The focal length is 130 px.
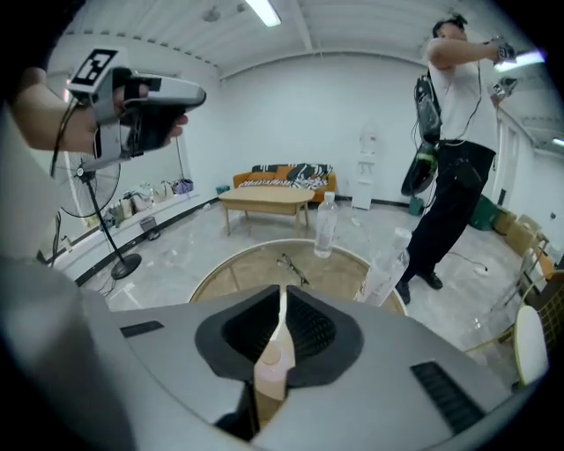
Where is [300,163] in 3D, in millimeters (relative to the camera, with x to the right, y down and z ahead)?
(360, -1097, 2380)

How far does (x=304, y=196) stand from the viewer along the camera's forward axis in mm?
1137

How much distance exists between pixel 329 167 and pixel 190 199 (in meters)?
2.57

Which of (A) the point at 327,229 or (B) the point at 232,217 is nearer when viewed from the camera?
(A) the point at 327,229

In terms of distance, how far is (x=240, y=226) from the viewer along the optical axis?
175.2cm

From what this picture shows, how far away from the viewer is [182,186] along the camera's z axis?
6.577ft

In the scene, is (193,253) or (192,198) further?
(192,198)

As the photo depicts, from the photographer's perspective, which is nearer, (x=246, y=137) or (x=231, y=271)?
(x=231, y=271)

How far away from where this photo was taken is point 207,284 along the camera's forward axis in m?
0.37

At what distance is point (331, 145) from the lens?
6.763ft

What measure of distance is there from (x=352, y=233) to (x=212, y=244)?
1.55 metres

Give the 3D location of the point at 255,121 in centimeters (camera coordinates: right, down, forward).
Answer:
(-52.4, -197.6, 226.6)

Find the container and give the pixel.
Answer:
(270, 359)

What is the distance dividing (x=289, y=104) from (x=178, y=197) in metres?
2.55

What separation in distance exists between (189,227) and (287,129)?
2.34 m

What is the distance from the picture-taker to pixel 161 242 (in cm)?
141.4

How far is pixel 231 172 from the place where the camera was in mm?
2943

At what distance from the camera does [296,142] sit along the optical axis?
2.23 meters
